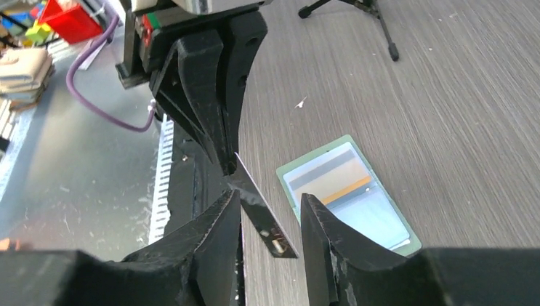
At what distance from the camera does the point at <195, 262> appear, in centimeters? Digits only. 6.9
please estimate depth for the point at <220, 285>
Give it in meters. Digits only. 0.099
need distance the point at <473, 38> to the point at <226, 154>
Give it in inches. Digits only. 14.9
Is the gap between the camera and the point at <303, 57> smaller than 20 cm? no
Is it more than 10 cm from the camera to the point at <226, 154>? yes
